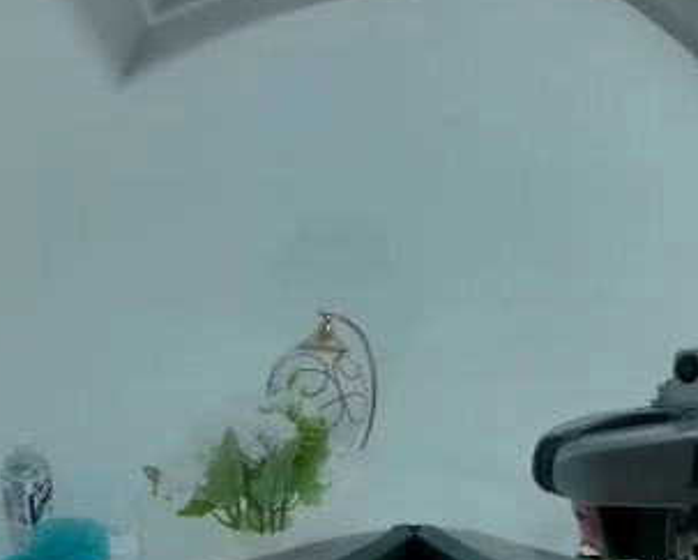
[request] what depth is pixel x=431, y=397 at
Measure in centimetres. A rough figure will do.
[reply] 56 centimetres.
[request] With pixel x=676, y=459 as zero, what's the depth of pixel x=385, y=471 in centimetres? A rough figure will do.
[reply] 44 centimetres.
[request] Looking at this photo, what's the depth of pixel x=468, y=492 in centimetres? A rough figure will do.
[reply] 54 centimetres.
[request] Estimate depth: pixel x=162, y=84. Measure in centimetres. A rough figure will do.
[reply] 63 centimetres.
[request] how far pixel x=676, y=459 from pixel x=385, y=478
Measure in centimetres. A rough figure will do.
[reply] 52 centimetres.
